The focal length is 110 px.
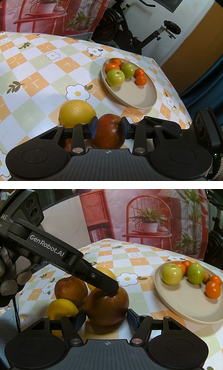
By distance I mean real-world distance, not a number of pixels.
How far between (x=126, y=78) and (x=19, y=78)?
307 millimetres

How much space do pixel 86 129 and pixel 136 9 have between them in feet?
5.054

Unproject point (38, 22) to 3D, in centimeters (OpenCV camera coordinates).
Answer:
(-50.9, -48.9, 49.0)

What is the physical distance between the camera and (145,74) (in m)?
0.370

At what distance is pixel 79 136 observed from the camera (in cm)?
7.7

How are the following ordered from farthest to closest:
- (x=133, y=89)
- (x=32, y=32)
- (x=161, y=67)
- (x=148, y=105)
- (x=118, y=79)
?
(x=161, y=67)
(x=32, y=32)
(x=133, y=89)
(x=148, y=105)
(x=118, y=79)

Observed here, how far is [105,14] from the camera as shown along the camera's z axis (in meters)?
1.047

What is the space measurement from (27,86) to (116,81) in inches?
8.36

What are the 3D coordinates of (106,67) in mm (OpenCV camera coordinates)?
(-15, -64, 291)

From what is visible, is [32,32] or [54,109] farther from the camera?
[32,32]

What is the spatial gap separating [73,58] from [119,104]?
0.617ft

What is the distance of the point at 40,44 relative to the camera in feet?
0.869

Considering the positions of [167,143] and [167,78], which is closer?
[167,143]

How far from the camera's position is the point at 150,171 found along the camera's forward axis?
4.0 centimetres

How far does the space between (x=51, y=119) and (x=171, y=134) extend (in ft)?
0.607

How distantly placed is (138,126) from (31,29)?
0.845 meters

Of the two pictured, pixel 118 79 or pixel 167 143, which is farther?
pixel 118 79

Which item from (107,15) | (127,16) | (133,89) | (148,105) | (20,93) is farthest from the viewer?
(127,16)

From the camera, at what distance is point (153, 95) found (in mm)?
321

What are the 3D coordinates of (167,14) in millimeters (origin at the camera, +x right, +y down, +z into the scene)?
(710, -963, 925)

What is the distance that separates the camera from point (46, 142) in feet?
0.194

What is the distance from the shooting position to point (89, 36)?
3.918 ft

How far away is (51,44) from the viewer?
0.284 meters
